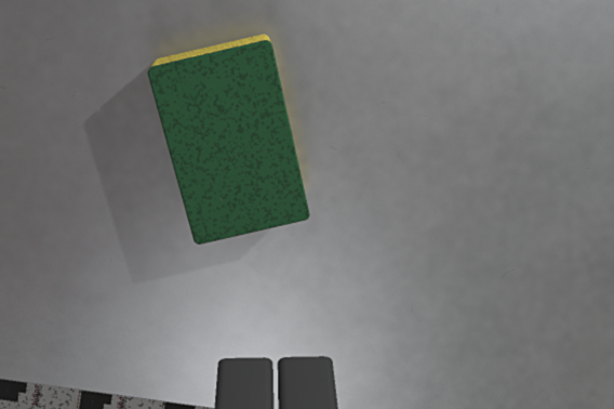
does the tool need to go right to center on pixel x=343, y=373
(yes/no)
Yes.
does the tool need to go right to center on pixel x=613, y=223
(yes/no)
Yes.
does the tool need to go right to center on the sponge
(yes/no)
No.
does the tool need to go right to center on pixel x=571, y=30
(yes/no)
Yes.
